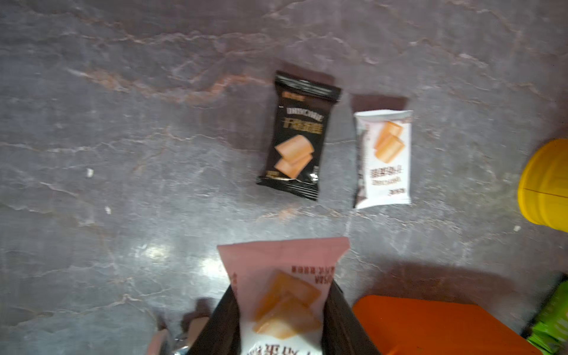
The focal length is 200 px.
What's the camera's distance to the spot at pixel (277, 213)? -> 7.0 inches
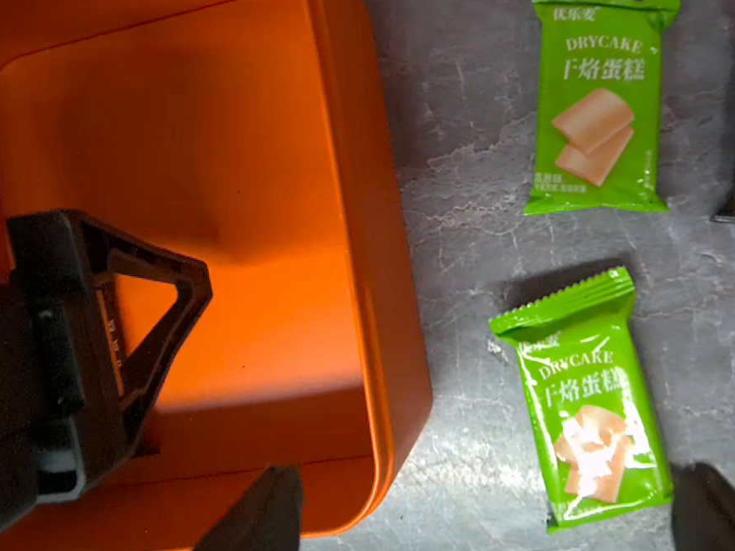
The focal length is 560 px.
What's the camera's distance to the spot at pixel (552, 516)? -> 8.6 inches
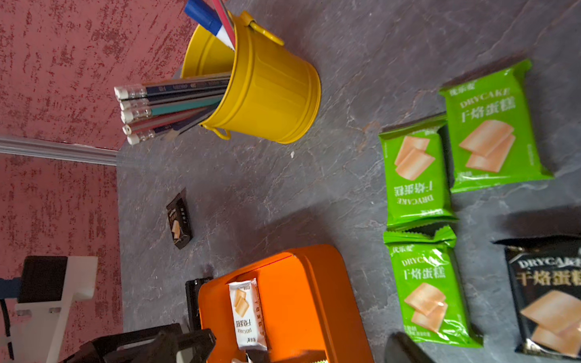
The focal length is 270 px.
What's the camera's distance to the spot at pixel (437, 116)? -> 8.8 inches
